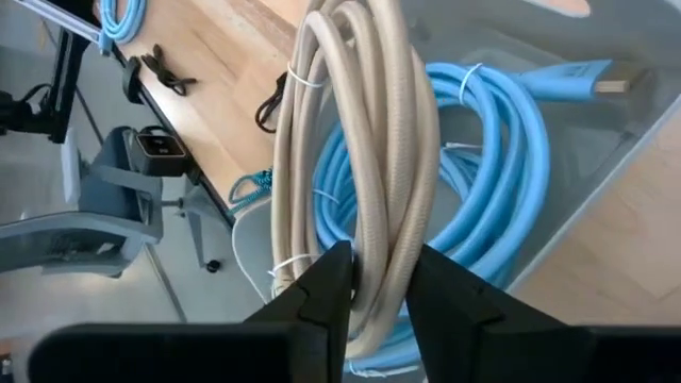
Input: The spot at (343, 277) and the spot at (7, 157): which is further from the camera?
Output: spot at (7, 157)
Input: Of the spot at (393, 351) and the spot at (129, 309), which sits deeper in the scene?
Output: spot at (129, 309)
Input: Taking 30 inches as the threshold, is the spot at (178, 163) beyond it from the camera?
Output: no
Input: Quick one: depth of the spot at (551, 68) (inches)?
Output: 5.8
